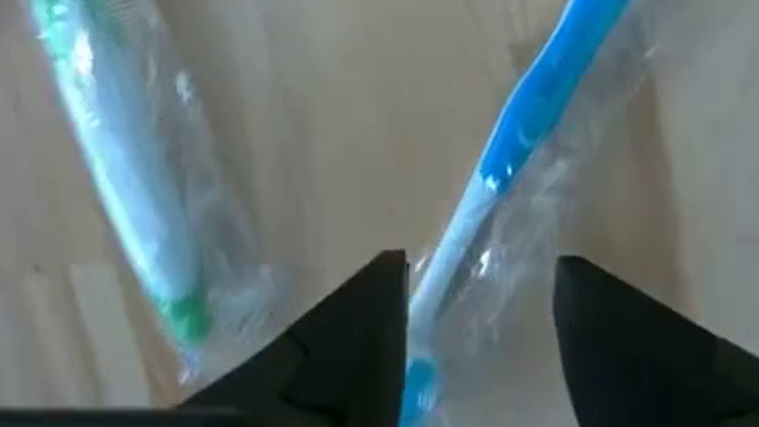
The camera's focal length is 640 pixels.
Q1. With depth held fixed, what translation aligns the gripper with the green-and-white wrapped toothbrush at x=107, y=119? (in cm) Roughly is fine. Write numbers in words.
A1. Left seven centimetres, up two centimetres

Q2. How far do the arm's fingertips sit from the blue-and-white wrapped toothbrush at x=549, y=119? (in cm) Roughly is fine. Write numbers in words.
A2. Four centimetres

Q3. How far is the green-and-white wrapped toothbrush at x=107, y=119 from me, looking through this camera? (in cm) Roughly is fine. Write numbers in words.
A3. Thirteen centimetres

